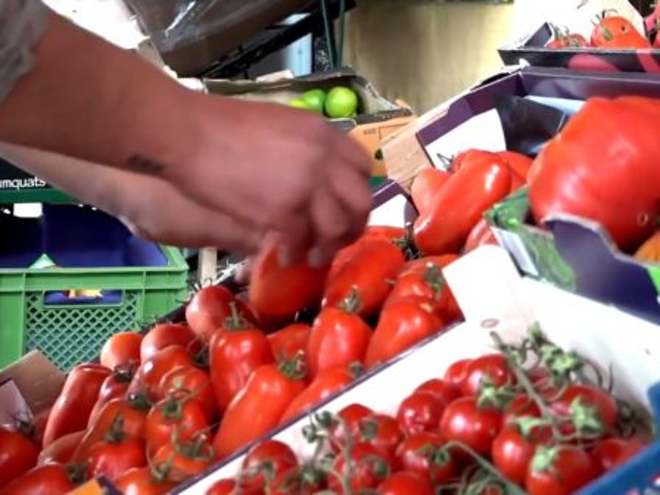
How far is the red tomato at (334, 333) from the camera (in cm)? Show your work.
Edges: (305, 354), (371, 330)
Actual size ≈ 7.1 cm
Size in the image = √((371 - 305)² + (354 - 330)²) = 70 px
Focal length ≈ 1140 px
Distance = focal length × actual size / size in the image = 1140 × 7.1 / 70 = 115.6 cm
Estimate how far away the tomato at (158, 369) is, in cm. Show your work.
Edges: (128, 393), (186, 348)
Actual size ≈ 8.3 cm
Size in the image = √((186 - 128)² + (393 - 348)²) = 73 px
Distance = focal length × actual size / size in the image = 1140 × 8.3 / 73 = 129.6 cm
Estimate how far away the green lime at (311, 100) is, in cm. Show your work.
Edges: (300, 97), (326, 97)
Actual size ≈ 7.9 cm
Size in the image = 326 - 300 = 26 px
Distance = focal length × actual size / size in the image = 1140 × 7.9 / 26 = 346.4 cm
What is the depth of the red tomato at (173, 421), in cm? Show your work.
Edges: (146, 449), (209, 418)
Actual size ≈ 7.2 cm
Size in the image = √((209 - 146)² + (449 - 418)²) = 70 px
Distance = focal length × actual size / size in the image = 1140 × 7.2 / 70 = 117.3 cm
